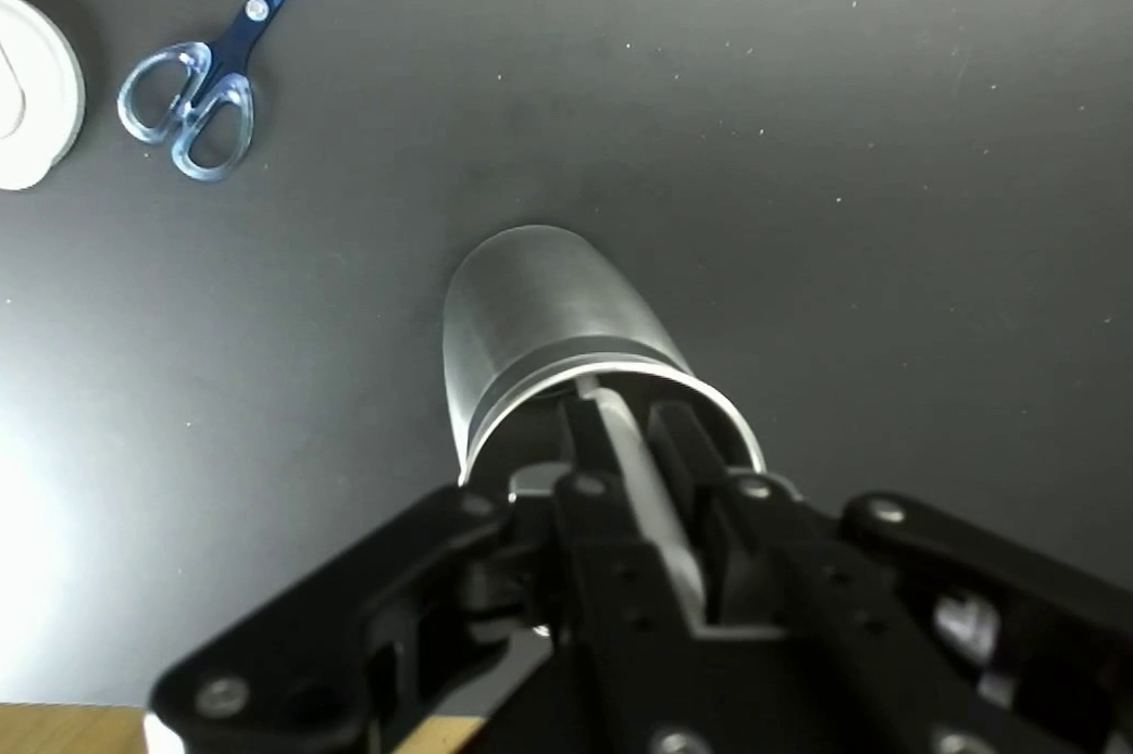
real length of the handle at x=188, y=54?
Roughly 52mm at its longest.

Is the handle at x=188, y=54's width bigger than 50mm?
no

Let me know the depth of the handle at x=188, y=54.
About 386mm.

